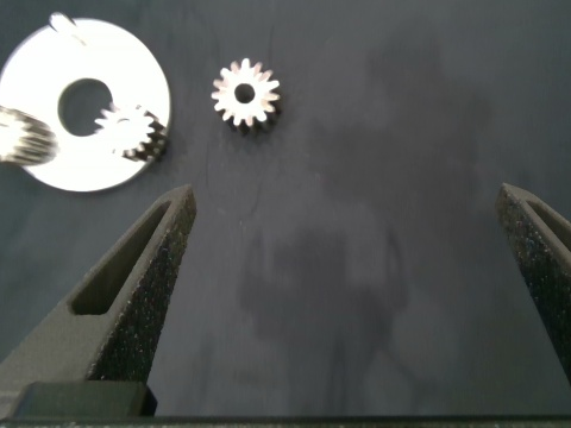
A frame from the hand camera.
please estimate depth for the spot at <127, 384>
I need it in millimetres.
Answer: Around 66 millimetres.
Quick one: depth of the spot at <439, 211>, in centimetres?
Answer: About 30.2 centimetres.
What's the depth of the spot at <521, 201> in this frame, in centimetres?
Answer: Maybe 11.0 centimetres.
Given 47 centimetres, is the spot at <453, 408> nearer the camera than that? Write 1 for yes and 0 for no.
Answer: 1
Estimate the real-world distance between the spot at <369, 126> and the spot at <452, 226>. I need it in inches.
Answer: Straight line: 4.1 inches.
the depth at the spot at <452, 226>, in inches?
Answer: The depth is 11.8 inches.
